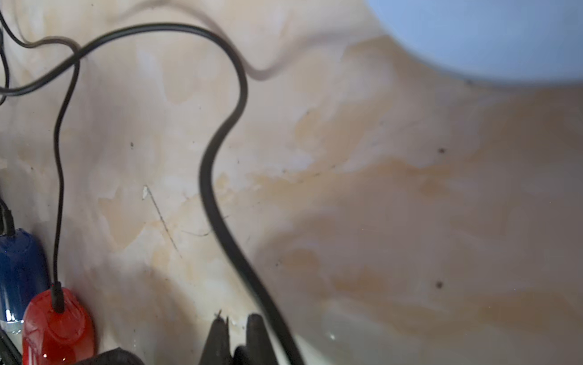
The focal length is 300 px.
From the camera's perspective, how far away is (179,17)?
9.9 cm

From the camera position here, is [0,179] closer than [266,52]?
No

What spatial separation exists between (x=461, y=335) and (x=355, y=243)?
0.029 meters

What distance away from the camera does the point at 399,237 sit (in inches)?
3.20

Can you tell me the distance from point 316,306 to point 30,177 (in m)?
0.237

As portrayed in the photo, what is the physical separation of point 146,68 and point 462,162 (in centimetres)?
11.1

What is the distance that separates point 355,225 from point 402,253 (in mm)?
12

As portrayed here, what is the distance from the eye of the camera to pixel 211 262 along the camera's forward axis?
11.8cm

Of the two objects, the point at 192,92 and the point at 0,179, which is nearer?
the point at 192,92

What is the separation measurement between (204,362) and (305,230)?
1.68 inches

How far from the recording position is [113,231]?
152mm

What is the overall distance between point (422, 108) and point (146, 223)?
0.121 metres

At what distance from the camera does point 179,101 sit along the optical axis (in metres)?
0.108

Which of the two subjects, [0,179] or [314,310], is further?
[0,179]

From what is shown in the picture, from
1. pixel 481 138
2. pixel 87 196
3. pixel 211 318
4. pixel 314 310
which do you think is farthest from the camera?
pixel 87 196

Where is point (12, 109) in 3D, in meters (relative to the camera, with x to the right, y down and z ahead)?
(-0.215, -0.052, 0.195)

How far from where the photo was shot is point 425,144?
74 mm

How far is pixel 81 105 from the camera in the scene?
143 mm

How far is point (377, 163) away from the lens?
8.0 cm

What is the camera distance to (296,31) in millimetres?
81

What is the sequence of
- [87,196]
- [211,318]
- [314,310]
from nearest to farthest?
[314,310]
[211,318]
[87,196]

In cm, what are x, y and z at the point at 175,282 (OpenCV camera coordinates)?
(-5.4, 4.3, 13.3)

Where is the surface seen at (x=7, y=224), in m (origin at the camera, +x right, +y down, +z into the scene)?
(-0.220, 0.031, 0.199)
